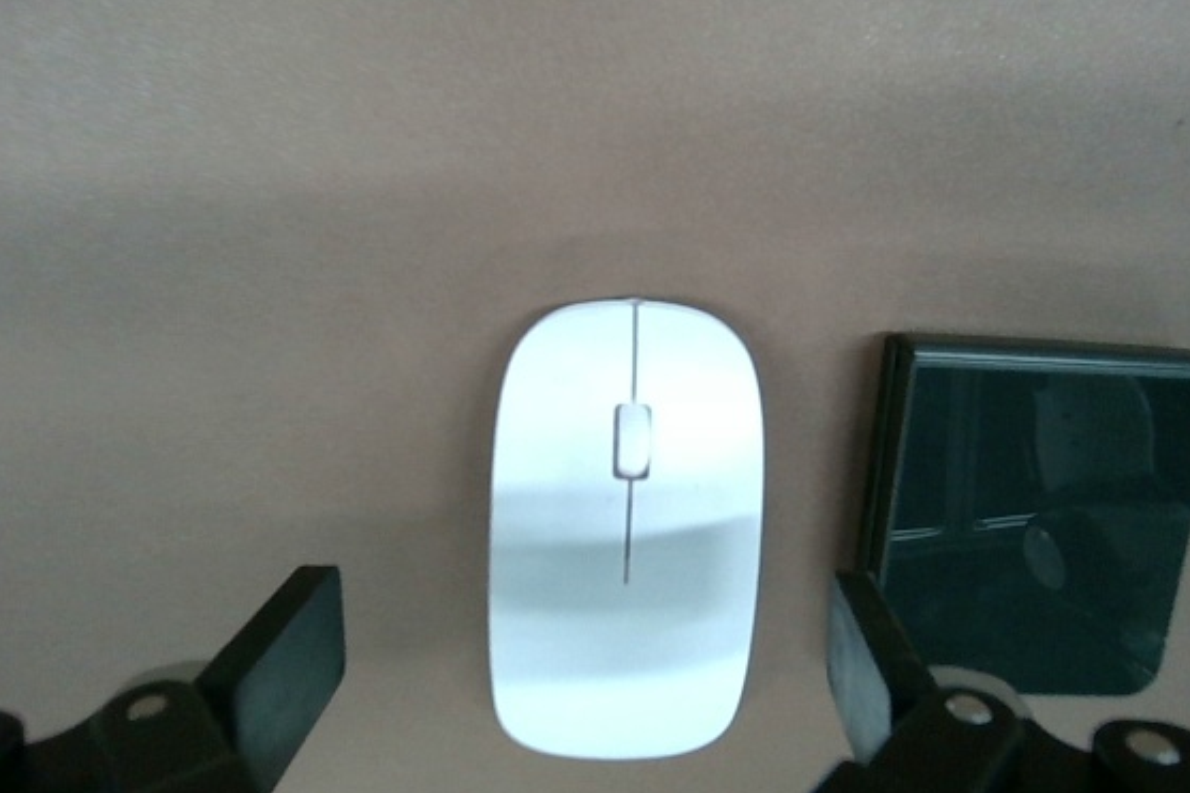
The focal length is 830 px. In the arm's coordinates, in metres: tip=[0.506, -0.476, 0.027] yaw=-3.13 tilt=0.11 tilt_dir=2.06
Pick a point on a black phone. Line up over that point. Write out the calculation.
Black phone: at (1047, 509)
Spot straight below the gripper: (585, 599)
Error right in the picture ≈ 0.104 m
Error up in the picture ≈ 0.010 m
Picture right, in the arm's axes = (cos(yaw), sin(yaw)) = (cos(-3.13), sin(-3.13)) = (-1.000, -0.012)
Picture up, in the arm's axes = (-sin(yaw), cos(yaw)) = (0.012, -1.000)
Move = error right × picture right + error up × picture up = 0.104 × (-1.000, -0.012) + 0.010 × (0.012, -1.000) = (-0.104, -0.011) m
Target = tip + move = (0.506, -0.476) + (-0.104, -0.011) = (0.402, -0.487) m
Distance to move = √((-0.104)² + (-0.011)²) = 0.105 m
Already lined up (within 0.02 m)? 0.105 ≥ 0.02, so no
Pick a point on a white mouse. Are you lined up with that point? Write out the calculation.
White mouse: at (627, 529)
Spot straight below the gripper: (585, 599)
Error right in the picture ≈ 0.008 m
Error up in the picture ≈ 0.016 m
Picture right, in the arm's axes = (cos(yaw), sin(yaw)) = (cos(-3.13), sin(-3.13)) = (-1.000, -0.012)
Picture up, in the arm's axes = (-sin(yaw), cos(yaw)) = (0.012, -1.000)
Move = error right × picture right + error up × picture up = 0.008 × (-1.000, -0.012) + 0.016 × (0.012, -1.000) = (-0.008, -0.016) m
Target = tip + move = (0.506, -0.476) + (-0.008, -0.016) = (0.498, -0.492) m
Distance to move = √((-0.008)² + (-0.016)²) = 0.018 m
Lined up (within 0.02 m)? 0.018 < 0.02, so yes
